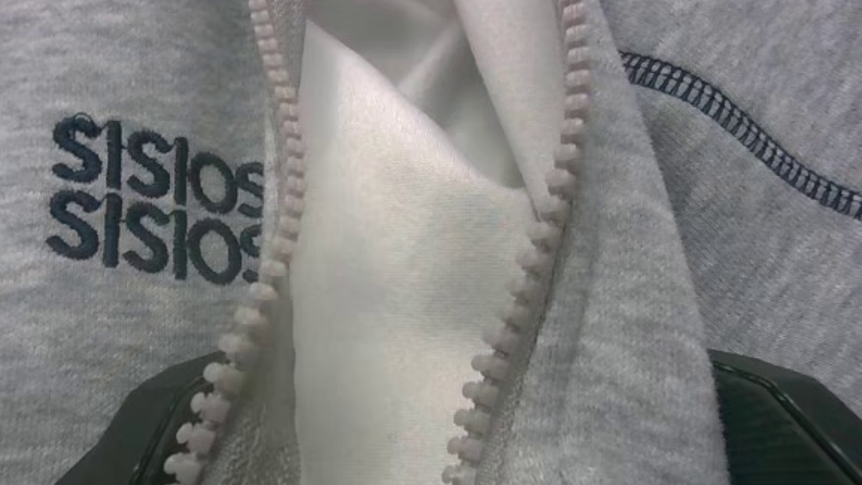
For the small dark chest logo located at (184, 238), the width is 3 centimeters.
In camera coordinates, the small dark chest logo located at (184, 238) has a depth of 9 centimeters.
